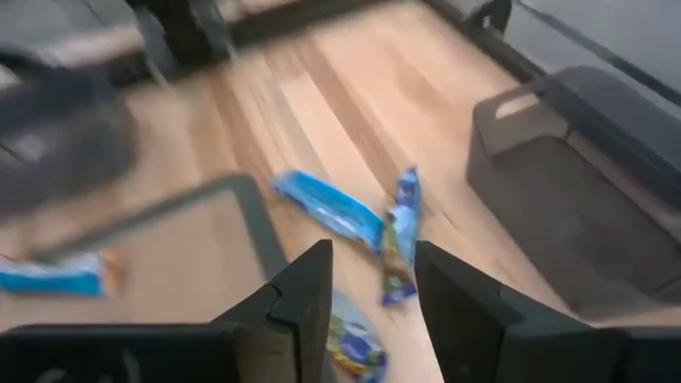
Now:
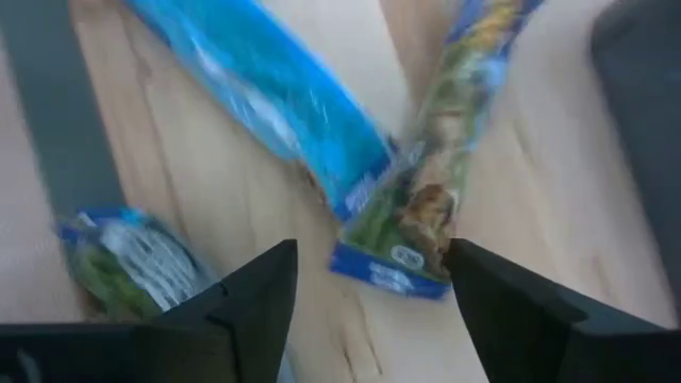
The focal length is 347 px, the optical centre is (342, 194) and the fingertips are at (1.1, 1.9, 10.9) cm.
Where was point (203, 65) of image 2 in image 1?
[319, 211]
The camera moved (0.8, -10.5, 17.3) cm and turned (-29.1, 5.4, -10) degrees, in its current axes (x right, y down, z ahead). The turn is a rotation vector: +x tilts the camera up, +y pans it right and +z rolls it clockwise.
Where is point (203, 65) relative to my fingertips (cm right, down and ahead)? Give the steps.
Same point in image 1: (319, 211)
Lens distortion: small
Corrected for the turn = (319, 211) rotated by (29.1, -5.4, 10) degrees = (295, 14)
Shift in x = 295 - 203 = 92 px
Pixels from centre = 295 - 342 = -47 px
Depth = (focal length * move right - pixels from centre * move ahead) / shift = (347 * 0.8 - (-47) * 17.3) / 92 = (277.6 - (-813.1)) / 92 = 1090.7 / 92 = 11.9 cm
Right of the camera = (x - centre x) * depth / focal length = (203 - 342) * 11.9 / 347 = -4.8 cm
Down from the camera = (y - centre y) * depth / focal length = (65 - 194) * 11.9 / 347 = -4.4 cm
Offset = (right, down, depth) - fingertips = (-4.8, -4.4, 11.9) - (1.1, 1.9, 10.9) = (-5.9, -6.3, 1.0) cm
Between the fingers? no
